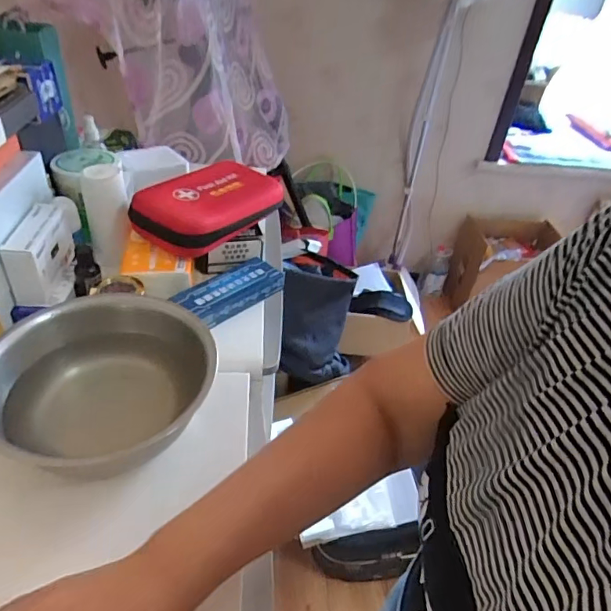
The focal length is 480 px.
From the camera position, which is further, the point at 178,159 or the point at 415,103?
the point at 415,103

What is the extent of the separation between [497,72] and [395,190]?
57.6 cm

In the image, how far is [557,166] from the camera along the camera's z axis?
1.994 m

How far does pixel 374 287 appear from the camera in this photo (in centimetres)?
180.0

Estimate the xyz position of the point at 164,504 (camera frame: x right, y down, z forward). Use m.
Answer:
(-0.136, 0.192, 0.463)

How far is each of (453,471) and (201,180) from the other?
51.3 cm

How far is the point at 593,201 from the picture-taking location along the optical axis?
2074mm

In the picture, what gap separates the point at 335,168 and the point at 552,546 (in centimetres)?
186.5

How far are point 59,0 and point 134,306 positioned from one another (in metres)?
0.446

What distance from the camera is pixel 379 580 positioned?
1.287 meters

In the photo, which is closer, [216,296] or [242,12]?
[216,296]

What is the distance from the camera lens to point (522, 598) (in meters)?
0.235

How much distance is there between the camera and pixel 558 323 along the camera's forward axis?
0.912 feet

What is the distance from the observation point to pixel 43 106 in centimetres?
64.2

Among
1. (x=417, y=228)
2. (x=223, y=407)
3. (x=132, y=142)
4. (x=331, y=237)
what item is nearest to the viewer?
(x=223, y=407)

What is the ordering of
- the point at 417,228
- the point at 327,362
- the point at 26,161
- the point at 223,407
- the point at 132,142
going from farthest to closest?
1. the point at 417,228
2. the point at 327,362
3. the point at 132,142
4. the point at 26,161
5. the point at 223,407

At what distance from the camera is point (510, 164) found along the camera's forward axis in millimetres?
1970

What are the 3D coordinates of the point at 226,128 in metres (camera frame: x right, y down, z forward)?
(-0.157, -0.353, 0.956)

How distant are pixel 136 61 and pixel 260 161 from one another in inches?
19.03

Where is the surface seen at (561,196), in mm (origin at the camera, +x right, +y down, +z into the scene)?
(1103, -471, 2071)

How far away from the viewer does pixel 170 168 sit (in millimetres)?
729

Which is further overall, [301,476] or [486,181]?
[486,181]

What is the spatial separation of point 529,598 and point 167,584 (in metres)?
0.205
